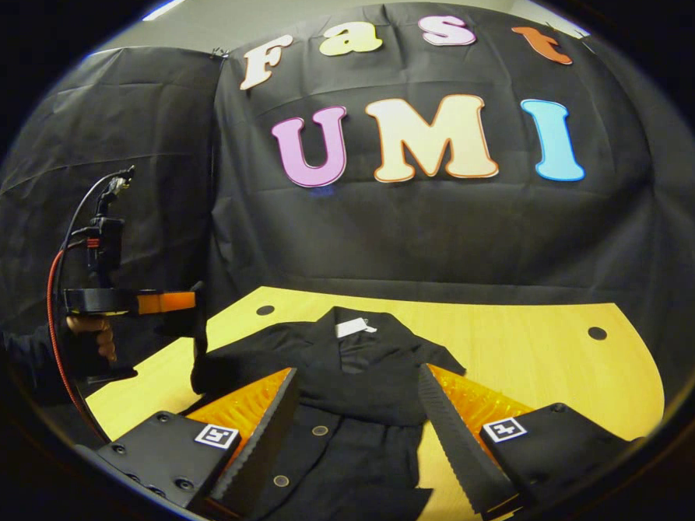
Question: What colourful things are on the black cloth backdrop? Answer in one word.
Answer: Letters

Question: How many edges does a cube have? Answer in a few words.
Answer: Twelve edges

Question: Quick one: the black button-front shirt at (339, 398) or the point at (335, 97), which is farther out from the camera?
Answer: the point at (335, 97)

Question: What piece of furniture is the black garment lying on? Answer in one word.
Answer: Table

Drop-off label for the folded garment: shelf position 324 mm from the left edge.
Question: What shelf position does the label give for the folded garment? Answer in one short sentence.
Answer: The label gives a shelf position of 324 mm from the left edge.

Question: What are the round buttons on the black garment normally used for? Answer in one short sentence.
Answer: They are used to fasten the garment closed.

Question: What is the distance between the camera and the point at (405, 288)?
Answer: approximately 804 millimetres

